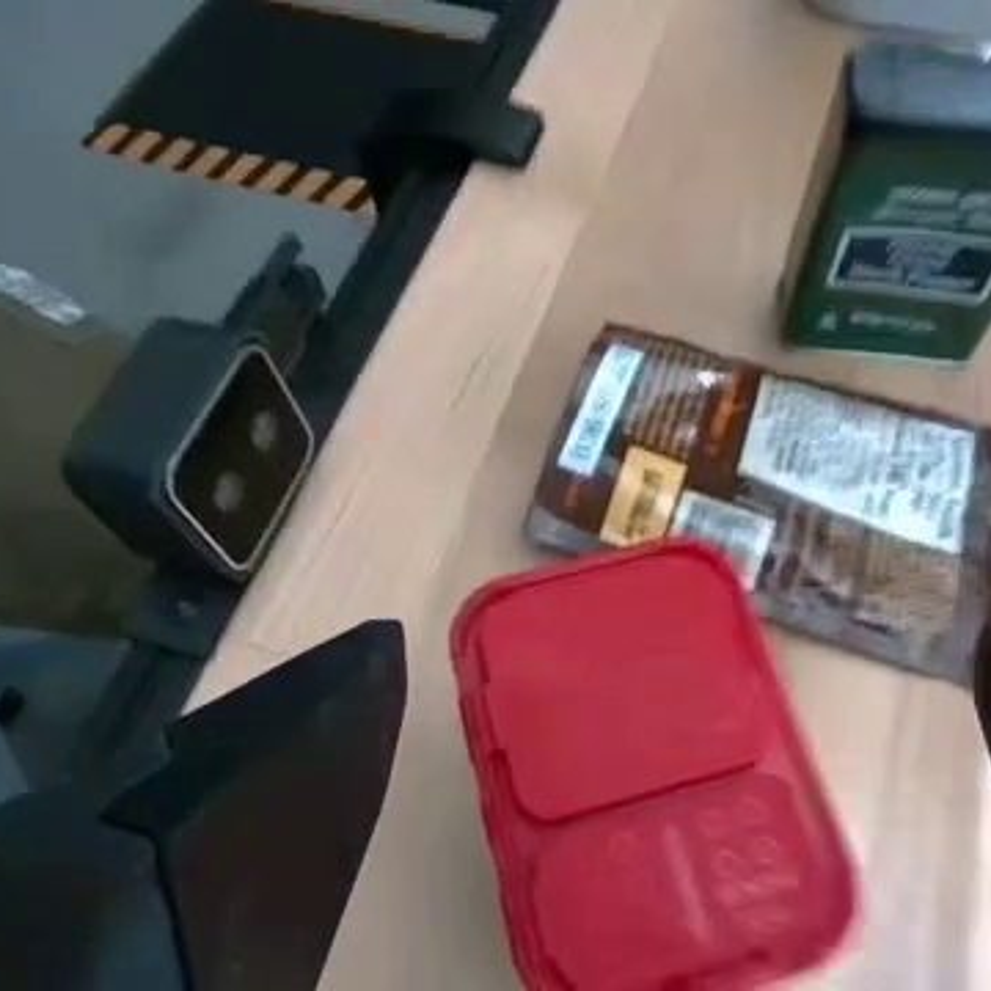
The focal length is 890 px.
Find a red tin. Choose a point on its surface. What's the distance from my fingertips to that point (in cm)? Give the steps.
Where the fingertips would meet: at (693, 651), depth ≈ 10.9 cm
Red tin: at (651, 763), depth ≈ 12.5 cm
Forward = object depth − fingertip depth = 12.5 − 10.9 = 1.6 cm
Right of the fingertips ≈ -0.4 cm
Down from the fingertips ≈ 1.9 cm
Total distance = √(forward² + right² + down²) = √(1.6² + (-0.4)² + 1.9²) = 2.5 cm
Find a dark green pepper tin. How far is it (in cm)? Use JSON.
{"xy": [929, 202], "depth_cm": 21.5}
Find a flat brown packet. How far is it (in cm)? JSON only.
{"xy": [791, 494], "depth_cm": 22.8}
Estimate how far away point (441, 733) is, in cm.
20.7
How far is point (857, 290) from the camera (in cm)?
24.1
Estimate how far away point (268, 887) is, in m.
0.073
